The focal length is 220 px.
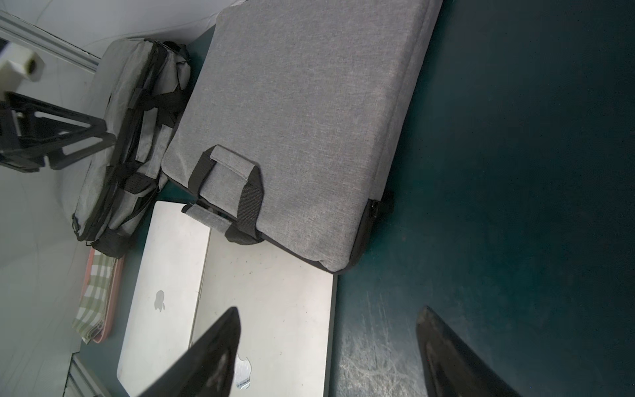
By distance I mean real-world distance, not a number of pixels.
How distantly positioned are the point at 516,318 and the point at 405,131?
15.5 centimetres

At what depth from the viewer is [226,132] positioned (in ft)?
1.010

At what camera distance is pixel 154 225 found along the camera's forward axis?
1.467 ft

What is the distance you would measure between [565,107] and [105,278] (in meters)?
0.829

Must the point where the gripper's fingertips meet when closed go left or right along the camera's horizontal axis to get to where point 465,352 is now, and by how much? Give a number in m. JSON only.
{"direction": "right", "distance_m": 0.042}

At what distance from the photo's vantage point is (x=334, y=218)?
185 mm

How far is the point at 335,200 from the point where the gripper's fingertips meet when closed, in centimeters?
10.3

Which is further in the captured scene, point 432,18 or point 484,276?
point 432,18

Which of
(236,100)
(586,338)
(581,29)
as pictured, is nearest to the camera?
(586,338)

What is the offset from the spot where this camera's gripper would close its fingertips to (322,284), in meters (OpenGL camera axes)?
(0.000, -0.032, -0.124)

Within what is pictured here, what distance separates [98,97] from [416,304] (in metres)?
0.739

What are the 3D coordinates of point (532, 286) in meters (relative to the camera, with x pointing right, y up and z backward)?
(0.139, -0.057, -0.146)

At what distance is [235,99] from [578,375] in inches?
15.51

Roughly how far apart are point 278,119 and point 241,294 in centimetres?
20.3

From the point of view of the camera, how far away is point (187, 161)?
345 millimetres

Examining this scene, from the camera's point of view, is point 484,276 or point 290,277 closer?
point 484,276

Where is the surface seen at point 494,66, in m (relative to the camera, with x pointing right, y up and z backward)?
(0.142, 0.099, -0.183)

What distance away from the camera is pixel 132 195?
0.448 metres

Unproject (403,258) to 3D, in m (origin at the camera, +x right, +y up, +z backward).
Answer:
(0.071, -0.051, -0.192)

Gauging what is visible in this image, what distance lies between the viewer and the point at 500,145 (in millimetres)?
171

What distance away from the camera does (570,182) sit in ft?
0.481

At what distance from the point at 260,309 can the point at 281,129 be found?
19.3cm

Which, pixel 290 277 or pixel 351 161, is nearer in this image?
pixel 351 161

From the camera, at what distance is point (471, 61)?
193 millimetres

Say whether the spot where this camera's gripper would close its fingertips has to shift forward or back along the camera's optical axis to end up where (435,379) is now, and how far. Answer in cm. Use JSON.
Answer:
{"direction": "back", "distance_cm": 1.8}

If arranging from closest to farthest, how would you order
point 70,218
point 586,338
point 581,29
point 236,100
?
point 586,338, point 581,29, point 236,100, point 70,218

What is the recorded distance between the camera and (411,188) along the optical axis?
200 millimetres
